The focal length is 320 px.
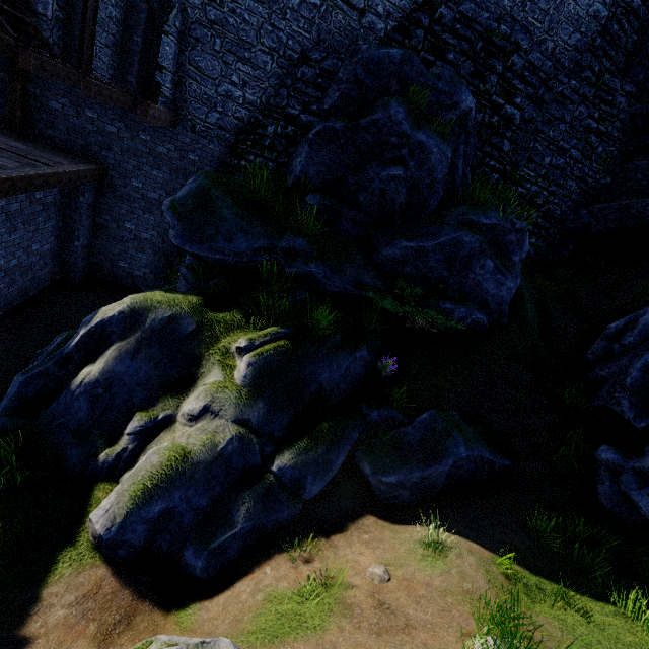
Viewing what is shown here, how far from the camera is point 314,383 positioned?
6660 mm

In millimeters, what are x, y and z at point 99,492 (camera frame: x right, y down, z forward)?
(-3685, 2754, 5324)

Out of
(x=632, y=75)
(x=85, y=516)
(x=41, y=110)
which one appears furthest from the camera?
(x=632, y=75)

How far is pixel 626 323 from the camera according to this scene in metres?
9.77

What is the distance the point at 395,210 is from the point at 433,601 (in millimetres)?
8272

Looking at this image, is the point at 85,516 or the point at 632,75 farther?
the point at 632,75

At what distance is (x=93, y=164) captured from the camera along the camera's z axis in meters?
10.0

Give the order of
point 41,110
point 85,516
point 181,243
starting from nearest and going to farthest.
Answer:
point 85,516
point 181,243
point 41,110

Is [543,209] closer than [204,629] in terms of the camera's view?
No

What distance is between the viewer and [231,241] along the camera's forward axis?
24.6ft

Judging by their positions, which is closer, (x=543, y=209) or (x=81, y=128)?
(x=81, y=128)

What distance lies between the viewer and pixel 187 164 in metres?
11.0

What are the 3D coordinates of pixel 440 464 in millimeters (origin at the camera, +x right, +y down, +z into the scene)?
(2379, 2878, 6648)

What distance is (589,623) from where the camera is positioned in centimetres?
462

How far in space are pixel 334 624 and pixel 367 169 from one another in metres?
9.14

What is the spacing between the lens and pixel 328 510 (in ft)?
20.6

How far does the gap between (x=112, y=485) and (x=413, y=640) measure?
16.4 ft

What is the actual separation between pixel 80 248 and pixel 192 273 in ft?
21.5

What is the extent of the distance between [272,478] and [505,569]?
4140 mm

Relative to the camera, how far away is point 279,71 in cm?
1034

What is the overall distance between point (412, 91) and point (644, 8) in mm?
9788

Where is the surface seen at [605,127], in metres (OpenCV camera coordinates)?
(10.74, -7.53, 12.38)

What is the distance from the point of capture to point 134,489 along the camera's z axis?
4.76 meters
